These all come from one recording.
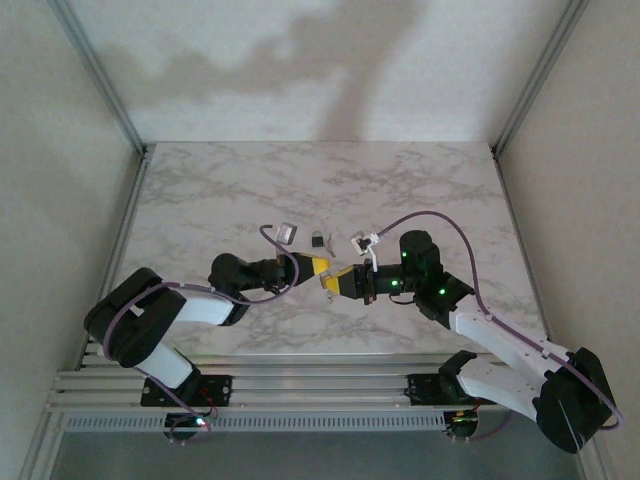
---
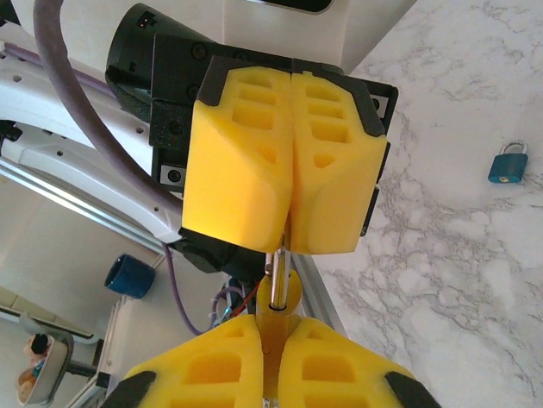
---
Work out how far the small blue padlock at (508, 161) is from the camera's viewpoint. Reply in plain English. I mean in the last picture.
I'd say 29.5 cm.
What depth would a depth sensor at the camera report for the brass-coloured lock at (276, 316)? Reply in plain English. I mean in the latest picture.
The camera is 7.9 cm from the brass-coloured lock at (276, 316).
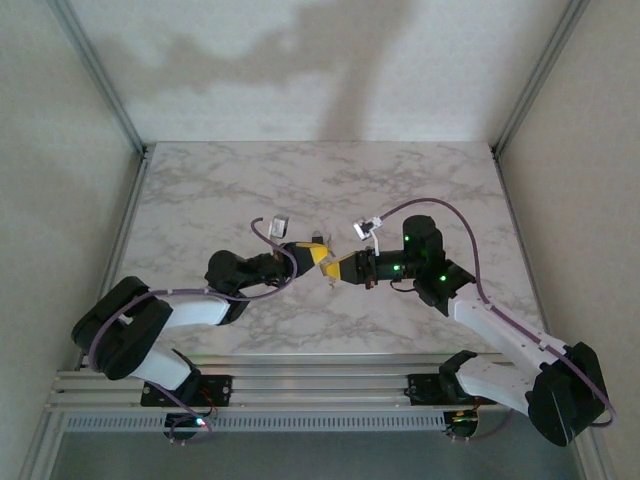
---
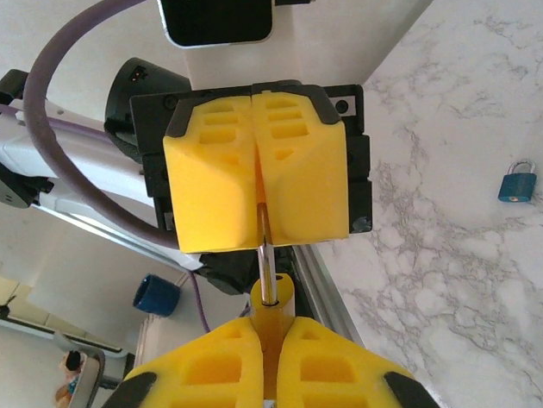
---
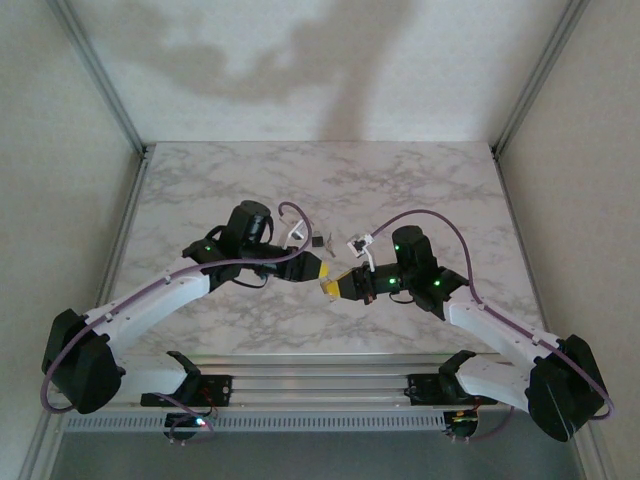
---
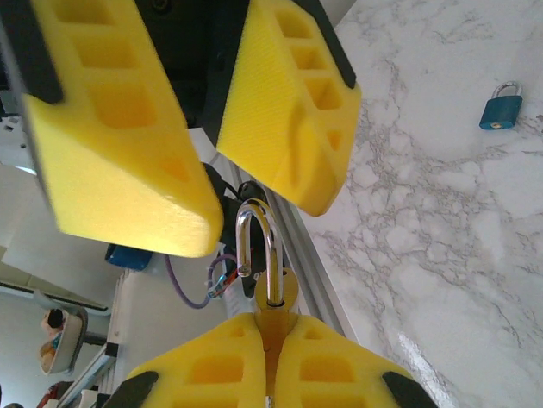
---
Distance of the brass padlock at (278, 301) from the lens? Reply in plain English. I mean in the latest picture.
The brass padlock at (278, 301) sits about 7.9 cm away.
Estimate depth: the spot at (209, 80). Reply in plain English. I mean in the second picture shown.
Roughly 9.4 cm.
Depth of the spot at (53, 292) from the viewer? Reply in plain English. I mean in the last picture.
262.6 cm from the camera.
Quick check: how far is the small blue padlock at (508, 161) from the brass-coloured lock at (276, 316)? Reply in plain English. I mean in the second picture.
Just about 30.5 cm.
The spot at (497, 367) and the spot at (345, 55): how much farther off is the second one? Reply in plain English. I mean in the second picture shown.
Something like 43.5 cm.
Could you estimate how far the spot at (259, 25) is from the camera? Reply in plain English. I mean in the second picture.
Maybe 13.1 cm.
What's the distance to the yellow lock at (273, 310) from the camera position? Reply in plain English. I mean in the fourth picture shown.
I'd estimate 8.1 cm.
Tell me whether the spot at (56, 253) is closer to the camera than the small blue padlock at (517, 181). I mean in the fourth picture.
No.
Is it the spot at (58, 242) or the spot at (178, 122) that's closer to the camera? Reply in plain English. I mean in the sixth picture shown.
the spot at (178, 122)
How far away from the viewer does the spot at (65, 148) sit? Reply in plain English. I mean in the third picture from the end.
28.4 cm from the camera.
